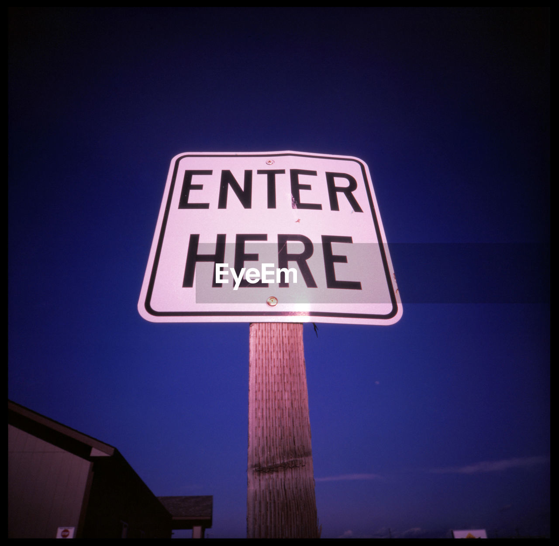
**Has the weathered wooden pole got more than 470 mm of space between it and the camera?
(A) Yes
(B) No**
A

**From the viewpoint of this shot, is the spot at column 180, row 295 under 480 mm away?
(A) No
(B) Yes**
A

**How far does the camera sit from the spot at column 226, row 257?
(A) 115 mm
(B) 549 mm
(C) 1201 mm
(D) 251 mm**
C

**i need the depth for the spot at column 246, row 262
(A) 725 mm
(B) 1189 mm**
B

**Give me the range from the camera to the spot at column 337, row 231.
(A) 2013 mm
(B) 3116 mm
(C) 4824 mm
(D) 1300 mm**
D

